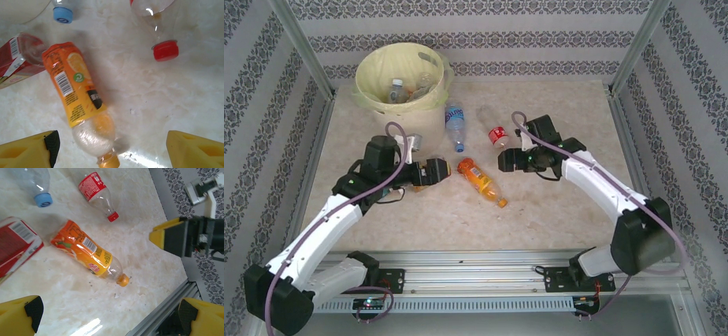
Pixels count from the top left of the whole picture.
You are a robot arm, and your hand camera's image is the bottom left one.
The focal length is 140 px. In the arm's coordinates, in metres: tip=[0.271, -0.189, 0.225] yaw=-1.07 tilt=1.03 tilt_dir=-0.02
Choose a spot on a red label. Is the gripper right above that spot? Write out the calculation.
Red label: pixel (15, 246)
Going straight down, the gripper lands at: (35, 305)
Offset right in the picture ≈ -0.056 m
Offset up in the picture ≈ 0.075 m
Picture right, in the arm's axes = (cos(yaw), sin(yaw)) = (cos(-1.07), sin(-1.07)) = (0.480, -0.877)
Picture up, in the arm's axes = (-sin(yaw), cos(yaw)) = (0.877, 0.480)
Move = offset right · picture right + offset up · picture up = -0.056 · (0.480, -0.877) + 0.075 · (0.877, 0.480) = (0.039, 0.085) m
Goal = tip + move = (0.271, -0.189) + (0.039, 0.085) = (0.310, -0.104) m
Length of the move = √(0.039² + 0.085²) = 0.094 m
Lined up (within 0.02 m)? 0.094 ≥ 0.02, so no
